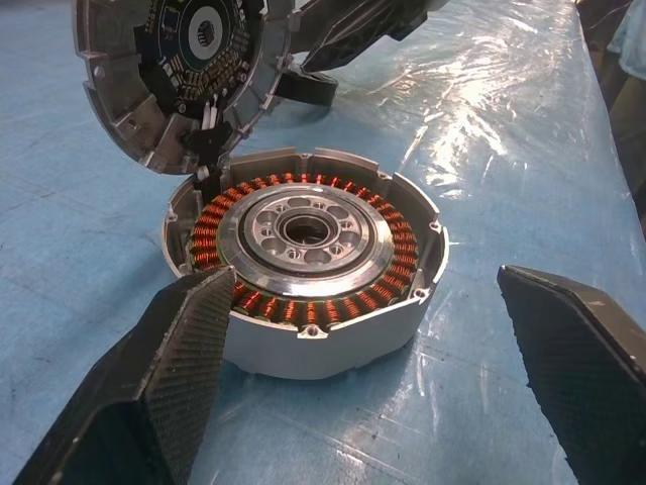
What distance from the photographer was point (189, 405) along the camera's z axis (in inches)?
2.85

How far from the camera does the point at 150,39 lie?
10.8 cm

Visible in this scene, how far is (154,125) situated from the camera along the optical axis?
11.8cm

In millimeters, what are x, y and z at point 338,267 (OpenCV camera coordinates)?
(5, 7, 124)

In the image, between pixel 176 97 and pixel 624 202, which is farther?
pixel 624 202

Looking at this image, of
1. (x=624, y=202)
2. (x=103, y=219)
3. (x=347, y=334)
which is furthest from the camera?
(x=624, y=202)

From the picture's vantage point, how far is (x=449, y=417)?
0.391ft

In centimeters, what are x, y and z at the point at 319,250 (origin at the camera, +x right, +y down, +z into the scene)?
(-0.1, 0.1, 12.8)

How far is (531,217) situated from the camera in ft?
0.670

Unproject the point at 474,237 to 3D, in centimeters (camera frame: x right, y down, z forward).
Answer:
(7.1, -0.4, 18.6)

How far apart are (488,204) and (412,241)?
0.093 m

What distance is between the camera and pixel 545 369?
0.085 m

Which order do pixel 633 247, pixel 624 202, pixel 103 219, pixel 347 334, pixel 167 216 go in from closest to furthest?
pixel 347 334
pixel 167 216
pixel 103 219
pixel 633 247
pixel 624 202

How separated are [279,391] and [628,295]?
0.502 ft

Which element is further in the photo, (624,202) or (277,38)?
(624,202)

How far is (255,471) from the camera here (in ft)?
0.341

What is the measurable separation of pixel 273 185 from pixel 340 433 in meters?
0.090

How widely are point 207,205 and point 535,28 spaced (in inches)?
24.32

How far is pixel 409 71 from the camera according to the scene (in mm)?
358

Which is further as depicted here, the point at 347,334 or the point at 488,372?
the point at 488,372

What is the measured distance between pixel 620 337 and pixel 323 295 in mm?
70

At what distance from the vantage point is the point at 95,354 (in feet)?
0.407

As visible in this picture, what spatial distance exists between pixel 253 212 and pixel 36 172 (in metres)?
0.132
